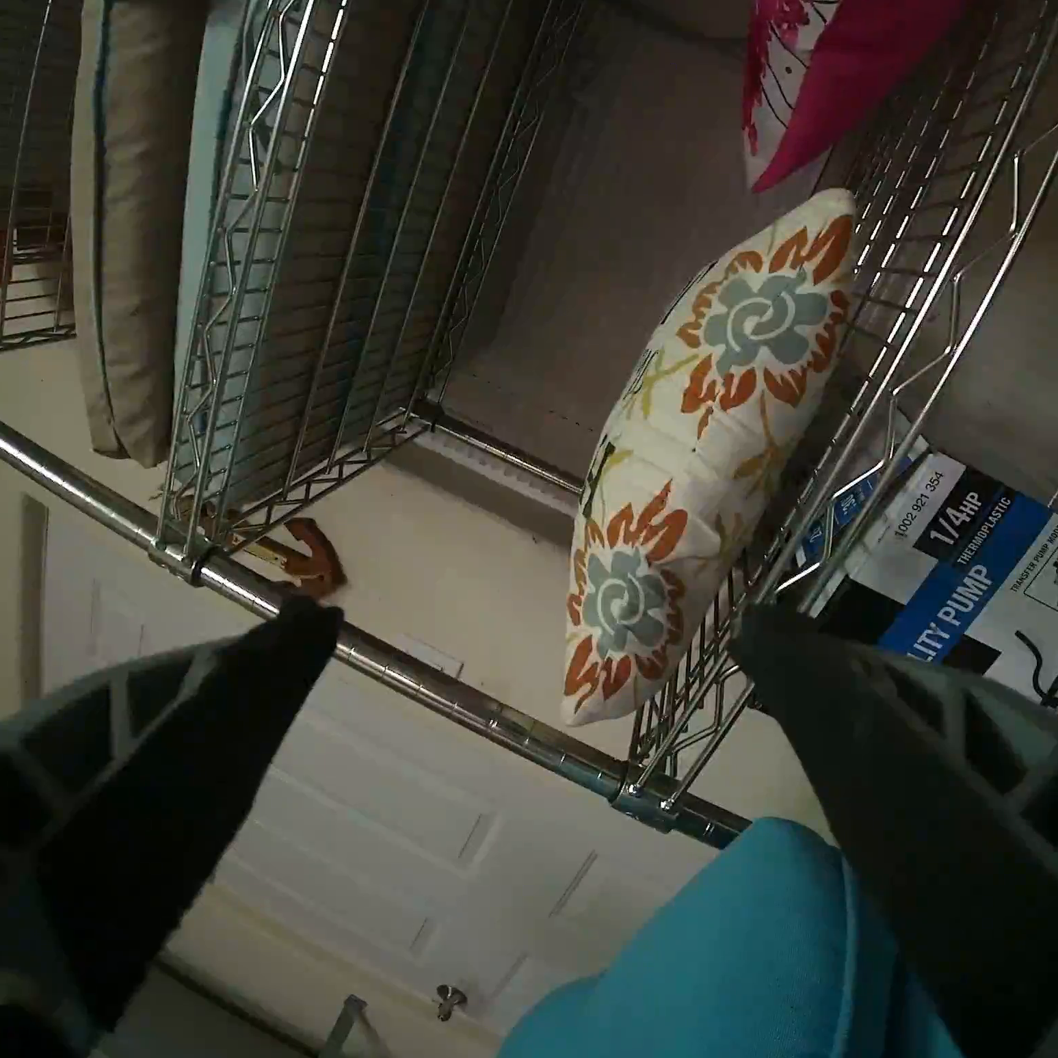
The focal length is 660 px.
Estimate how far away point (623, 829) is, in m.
1.084
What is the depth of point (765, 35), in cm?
48.1
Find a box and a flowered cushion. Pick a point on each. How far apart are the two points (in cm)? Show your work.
Box: at (972, 578), depth ~ 35.7 cm
Flowered cushion: at (717, 403), depth ~ 35.8 cm
Gap in the image plane ~ 17.9 cm
Depth gap = 35.8 - 35.7 = 0.1 cm
Straight-line distance = sqrt(gap in the image plane**2 + depth gap**2) = sqrt(17.9**2 + 0.1**2) = 17.9 cm
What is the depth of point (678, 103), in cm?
80.6
